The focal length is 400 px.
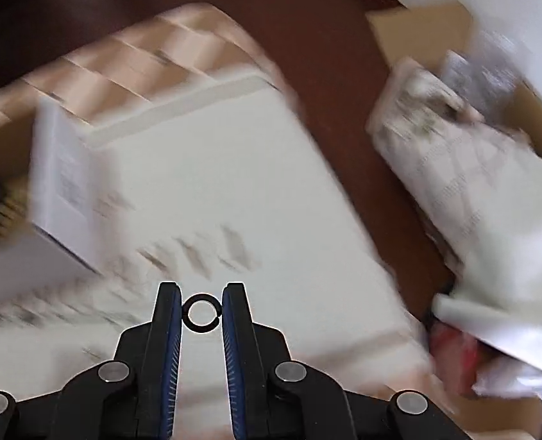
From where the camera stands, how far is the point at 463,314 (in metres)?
0.507

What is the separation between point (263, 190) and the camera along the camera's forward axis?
272mm

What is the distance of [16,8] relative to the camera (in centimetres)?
144.9

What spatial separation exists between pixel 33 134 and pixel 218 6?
3.526 ft

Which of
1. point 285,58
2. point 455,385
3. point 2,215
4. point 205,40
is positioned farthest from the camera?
point 285,58

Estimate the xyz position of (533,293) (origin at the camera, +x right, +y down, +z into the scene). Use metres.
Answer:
(0.364, 0.104, 0.447)

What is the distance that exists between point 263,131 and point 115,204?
0.411 ft

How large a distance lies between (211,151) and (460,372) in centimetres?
52.1

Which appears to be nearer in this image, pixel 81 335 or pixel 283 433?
pixel 283 433

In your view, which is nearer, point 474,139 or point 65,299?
point 65,299

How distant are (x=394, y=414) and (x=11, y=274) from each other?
24.7 centimetres

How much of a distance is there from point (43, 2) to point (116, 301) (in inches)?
71.99

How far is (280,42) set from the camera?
1.022m

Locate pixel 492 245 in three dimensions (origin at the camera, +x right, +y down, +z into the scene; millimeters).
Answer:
(305, 39, 481)

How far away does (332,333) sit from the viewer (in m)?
0.223

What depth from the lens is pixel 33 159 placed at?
28.9 centimetres

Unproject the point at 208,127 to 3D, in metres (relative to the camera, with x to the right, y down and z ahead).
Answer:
(-0.048, -0.073, 0.304)

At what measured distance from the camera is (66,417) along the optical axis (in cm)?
5.6

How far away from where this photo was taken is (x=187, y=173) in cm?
28.5

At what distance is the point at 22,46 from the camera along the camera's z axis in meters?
1.243

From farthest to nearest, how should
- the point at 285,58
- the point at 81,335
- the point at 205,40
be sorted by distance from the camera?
the point at 285,58 → the point at 205,40 → the point at 81,335

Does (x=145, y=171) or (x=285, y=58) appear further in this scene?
(x=285, y=58)

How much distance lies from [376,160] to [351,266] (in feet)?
2.040
